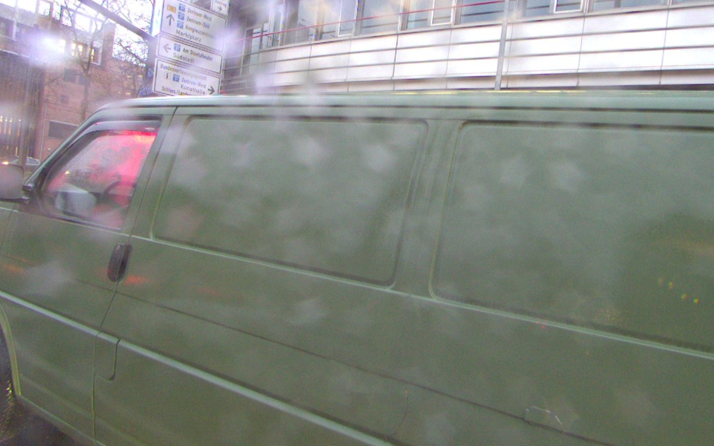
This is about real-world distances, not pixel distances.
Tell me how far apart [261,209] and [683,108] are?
1240mm

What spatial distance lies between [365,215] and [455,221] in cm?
28

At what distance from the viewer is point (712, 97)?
1.29 m

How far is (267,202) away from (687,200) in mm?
1194

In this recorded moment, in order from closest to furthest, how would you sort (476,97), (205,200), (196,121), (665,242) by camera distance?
(665,242), (476,97), (205,200), (196,121)

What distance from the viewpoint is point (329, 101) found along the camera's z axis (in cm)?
183

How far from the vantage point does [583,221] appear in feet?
3.91

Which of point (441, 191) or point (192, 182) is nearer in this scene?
point (441, 191)

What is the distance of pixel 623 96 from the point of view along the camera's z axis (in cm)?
135

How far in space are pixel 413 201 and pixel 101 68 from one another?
626 inches

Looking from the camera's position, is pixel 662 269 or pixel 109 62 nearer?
pixel 662 269

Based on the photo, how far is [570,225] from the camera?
121 centimetres

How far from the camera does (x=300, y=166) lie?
1650mm

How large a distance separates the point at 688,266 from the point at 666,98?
1.43 ft

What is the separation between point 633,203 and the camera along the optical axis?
4.29 feet

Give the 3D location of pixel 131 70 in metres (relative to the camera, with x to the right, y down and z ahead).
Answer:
(-6.73, -4.37, 15.06)

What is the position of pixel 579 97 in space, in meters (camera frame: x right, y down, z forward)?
(0.63, -0.34, 1.42)

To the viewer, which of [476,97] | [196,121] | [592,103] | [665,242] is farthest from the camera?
[196,121]

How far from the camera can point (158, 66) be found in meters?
15.1

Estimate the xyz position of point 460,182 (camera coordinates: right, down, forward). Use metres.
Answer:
(0.31, -0.12, 1.50)

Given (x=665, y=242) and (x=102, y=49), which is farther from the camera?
(x=102, y=49)

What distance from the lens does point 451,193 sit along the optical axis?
4.59 ft

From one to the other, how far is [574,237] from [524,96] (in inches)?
18.1
